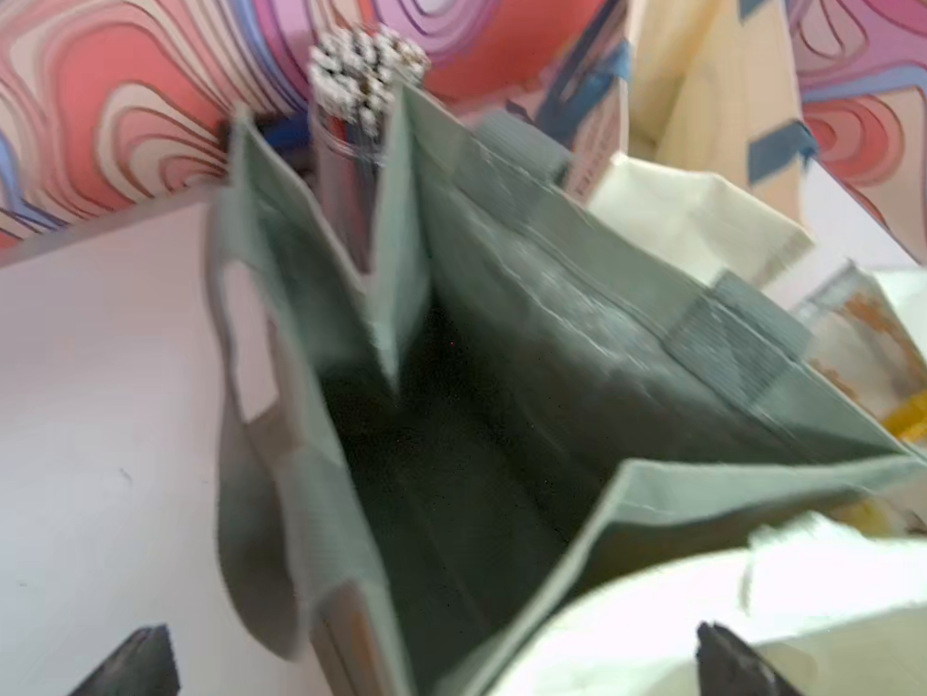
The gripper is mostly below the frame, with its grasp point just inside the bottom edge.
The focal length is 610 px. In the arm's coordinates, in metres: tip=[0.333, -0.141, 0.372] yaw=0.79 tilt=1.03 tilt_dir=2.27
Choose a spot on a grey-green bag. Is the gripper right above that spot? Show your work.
Grey-green bag: pixel (627, 383)
Going straight down, the gripper lands at: (385, 685)
Gap right in the picture ≈ 0.114 m
Gap up in the picture ≈ 0.118 m
Picture right, in the arm's axes = (cos(yaw), sin(yaw)) = (cos(0.79), sin(0.79)) = (0.704, 0.710)
Picture up, in the arm's axes = (-sin(yaw), cos(yaw)) = (-0.710, 0.704)
Move = gap right × picture right + gap up × picture up = 0.114 × (0.704, 0.710) + 0.118 × (-0.710, 0.704) = (-0.004, 0.164) m
New position = tip + move = (0.333, -0.141) + (-0.004, 0.164) = (0.329, 0.023) m
Length of the move = √((-0.004)² + 0.164²) = 0.164 m
Lined up (within 0.02 m)? 0.164 ≥ 0.02, so no
